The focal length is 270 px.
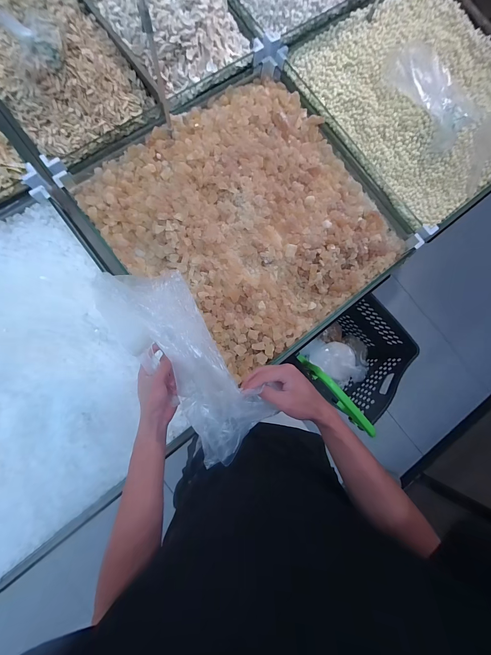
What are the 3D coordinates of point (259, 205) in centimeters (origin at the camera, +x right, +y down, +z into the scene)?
(4.0, -34.2, 74.3)

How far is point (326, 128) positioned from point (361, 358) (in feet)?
3.20

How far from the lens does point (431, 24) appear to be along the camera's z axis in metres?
0.93

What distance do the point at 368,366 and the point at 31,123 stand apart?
149.9 cm

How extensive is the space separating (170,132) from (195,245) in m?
0.37

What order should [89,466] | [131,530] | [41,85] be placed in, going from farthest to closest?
[41,85] → [89,466] → [131,530]

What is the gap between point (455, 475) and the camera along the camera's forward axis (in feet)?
4.19

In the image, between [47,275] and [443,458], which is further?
[443,458]

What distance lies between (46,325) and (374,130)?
3.606ft

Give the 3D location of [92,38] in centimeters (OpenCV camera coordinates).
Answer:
(-43.1, -81.1, 74.7)

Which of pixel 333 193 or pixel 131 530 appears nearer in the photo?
pixel 131 530

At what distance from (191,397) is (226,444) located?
10.1 centimetres

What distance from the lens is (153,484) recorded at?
42.9 centimetres

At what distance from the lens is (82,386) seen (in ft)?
2.12

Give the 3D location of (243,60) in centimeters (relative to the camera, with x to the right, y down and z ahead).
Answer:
(-0.8, -84.9, 84.7)

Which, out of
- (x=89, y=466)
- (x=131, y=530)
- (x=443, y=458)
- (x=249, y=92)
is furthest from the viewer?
(x=443, y=458)

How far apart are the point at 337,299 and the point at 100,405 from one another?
0.72 m

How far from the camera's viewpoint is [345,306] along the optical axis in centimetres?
80.5

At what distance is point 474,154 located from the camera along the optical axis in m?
0.89

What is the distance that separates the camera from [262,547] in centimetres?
37.4

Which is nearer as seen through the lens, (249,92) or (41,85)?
(41,85)

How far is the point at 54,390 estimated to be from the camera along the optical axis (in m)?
0.63

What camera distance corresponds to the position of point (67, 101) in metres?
0.73
